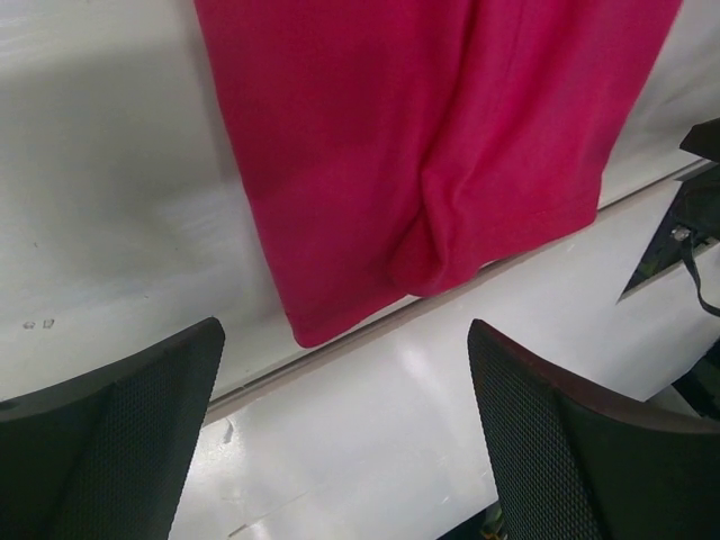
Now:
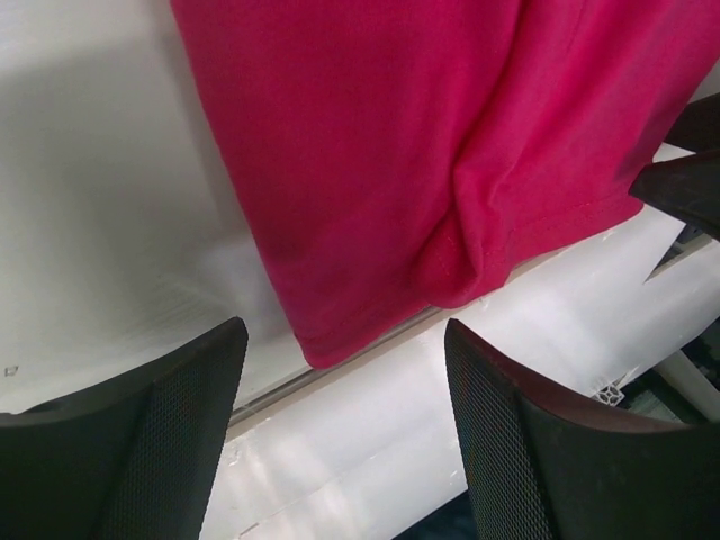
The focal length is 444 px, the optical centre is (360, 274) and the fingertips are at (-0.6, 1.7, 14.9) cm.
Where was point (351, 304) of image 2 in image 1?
[336, 287]
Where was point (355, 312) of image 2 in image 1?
[340, 295]
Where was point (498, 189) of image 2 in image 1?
[461, 193]
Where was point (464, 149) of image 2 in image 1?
[429, 154]
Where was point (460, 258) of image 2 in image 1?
[430, 250]
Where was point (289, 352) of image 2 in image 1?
[280, 336]
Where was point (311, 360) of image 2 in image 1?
[300, 339]
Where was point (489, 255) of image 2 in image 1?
[455, 249]
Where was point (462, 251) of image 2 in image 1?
[431, 244]
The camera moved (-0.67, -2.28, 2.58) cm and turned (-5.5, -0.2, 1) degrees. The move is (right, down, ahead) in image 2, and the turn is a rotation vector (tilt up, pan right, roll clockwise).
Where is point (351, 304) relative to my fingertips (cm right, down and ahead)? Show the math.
In image 1: (336, 287)
Lens distortion: small
Corrected for the turn = (336, 287) rotated by (5.5, 0.2, -1) degrees = (337, 245)
Shift in y = 245 − 304 = -59 px
Pixels from centre = 245 − 274 = -29 px
Depth = (focal length × move down − pixels from centre × move ahead) / shift = (444 × (-2.28) − (-29) × 2.58) / (-59) = (-1012.32 − (-74.82)) / (-59) = -937.5 / (-59) = 15.9 cm
Right of the camera = (x − centre x) × depth / focal length = (351 − 360) × 15.9 / 444 = -0.3 cm
Down from the camera = (y − centre y) × depth / focal length = (304 − 274) × 15.9 / 444 = 1.1 cm
Offset = (right, down, depth) − fingertips = (-0.3, 1.1, 15.9) − (-0.6, 1.7, 14.9) = (0.3, -0.6, 1.0) cm
Between the fingers? maybe
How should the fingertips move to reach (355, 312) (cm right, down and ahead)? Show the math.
In image 1: (340, 295)
Lens distortion: small
Corrected for the turn = (340, 295) rotated by (5.5, 0.2, -1) degrees = (342, 253)
Shift in y = 253 − 312 = -59 px
Pixels from centre = 253 − 274 = -21 px
Depth = (focal length × move down − pixels from centre × move ahead) / shift = (444 × (-2.28) − (-21) × 2.58) / (-59) = (-1012.32 − (-54.18)) / (-59) = -958.14 / (-59) = 16.2 cm
Right of the camera = (x − centre x) × depth / focal length = (355 − 360) × 16.2 / 444 = -0.2 cm
Down from the camera = (y − centre y) × depth / focal length = (312 − 274) × 16.2 / 444 = 1.4 cm
Offset = (right, down, depth) − fingertips = (-0.2, 1.4, 16.2) − (-0.6, 1.7, 14.9) = (0.4, -0.3, 1.3) cm
Between the fingers? maybe
